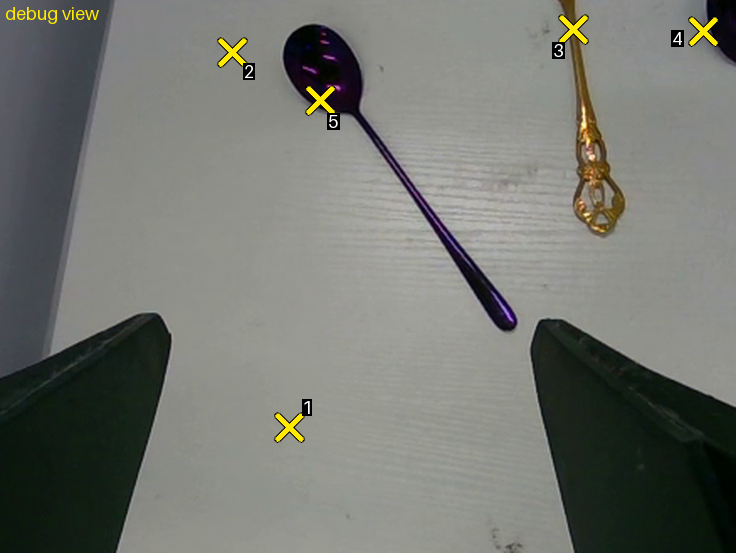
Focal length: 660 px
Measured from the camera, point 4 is 33.9 centimeters away.
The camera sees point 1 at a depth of 35.9 centimeters.
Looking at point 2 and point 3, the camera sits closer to point 3.
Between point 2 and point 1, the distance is 23.3 centimeters.
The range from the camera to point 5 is 37.5 centimeters.
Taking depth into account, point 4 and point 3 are 6.6 centimeters apart.
